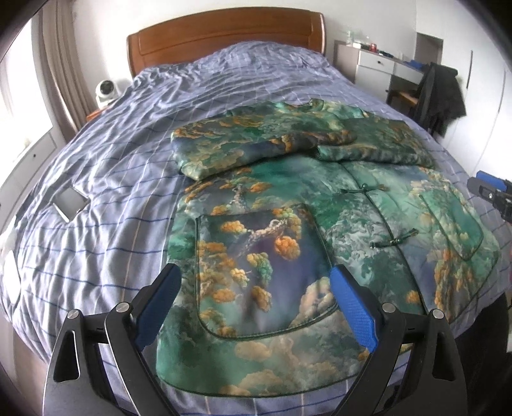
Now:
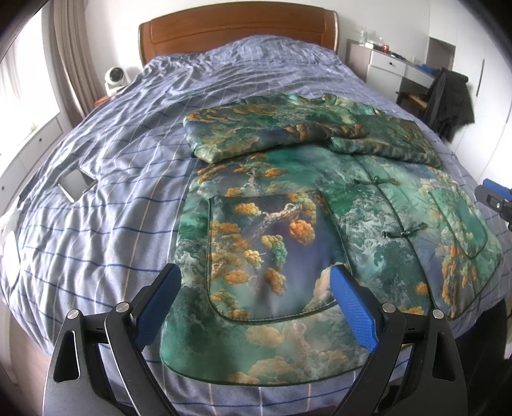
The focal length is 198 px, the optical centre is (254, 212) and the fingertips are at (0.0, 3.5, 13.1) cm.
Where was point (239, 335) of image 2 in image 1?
[228, 351]
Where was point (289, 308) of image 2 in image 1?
[275, 324]
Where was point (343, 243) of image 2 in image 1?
[329, 257]
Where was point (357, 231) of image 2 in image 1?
[344, 244]
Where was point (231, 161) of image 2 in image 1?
[217, 177]
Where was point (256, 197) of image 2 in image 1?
[241, 214]
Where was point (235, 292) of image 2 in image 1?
[223, 310]
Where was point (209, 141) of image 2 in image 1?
[195, 158]
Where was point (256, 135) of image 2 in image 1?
[241, 150]
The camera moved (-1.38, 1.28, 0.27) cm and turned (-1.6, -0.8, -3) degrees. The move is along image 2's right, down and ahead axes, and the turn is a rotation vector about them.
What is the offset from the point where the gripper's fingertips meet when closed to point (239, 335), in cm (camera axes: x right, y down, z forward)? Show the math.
Match in image 1: (228, 351)
Lens distortion: too large to triangulate
Depth by eye ≈ 14.0 cm
Right of the camera ≈ -1.2 cm
Down from the camera ≈ 10.1 cm
Offset = (right, down, depth) - fingertips = (-1.2, 10.1, 14.0) - (0.0, 3.5, 13.1) = (-1.2, 6.6, 0.9) cm
If I closed now, would that point be between the fingertips? no
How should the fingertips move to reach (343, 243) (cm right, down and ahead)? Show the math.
Match in image 1: (329, 257)
Lens distortion: too large to triangulate
Depth by eye ≈ 18.4 cm
Right of the camera ≈ 9.0 cm
Down from the camera ≈ 3.2 cm
Offset = (right, down, depth) - fingertips = (9.0, 3.2, 18.4) - (0.0, 3.5, 13.1) = (9.0, -0.3, 5.3) cm
If I closed now, would that point be between the fingertips? no
